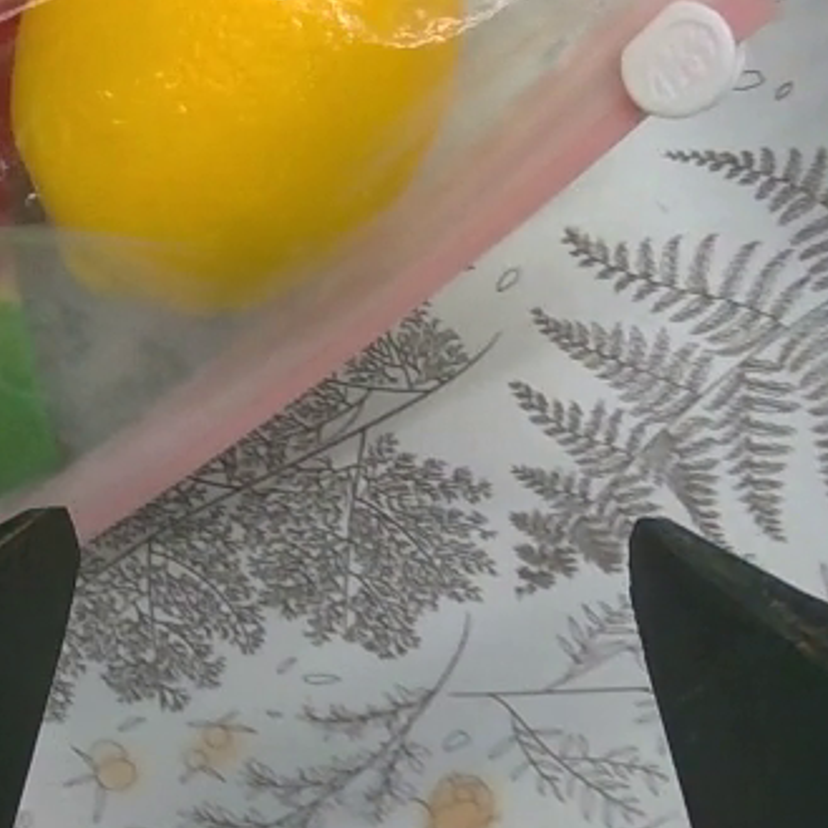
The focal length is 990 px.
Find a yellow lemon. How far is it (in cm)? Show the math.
Location: (235, 61)
Edge pixels: (16, 60), (454, 60)
Size in pixels = 454 − 16 = 438 px
Real size ≈ 6.3 cm
Distance from the camera = focal length × real size ÷ size in pixels = 990 × 6.3 ÷ 438 = 14.2 cm
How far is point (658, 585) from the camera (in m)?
0.137
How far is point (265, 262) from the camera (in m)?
0.153
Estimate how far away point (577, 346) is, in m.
0.233
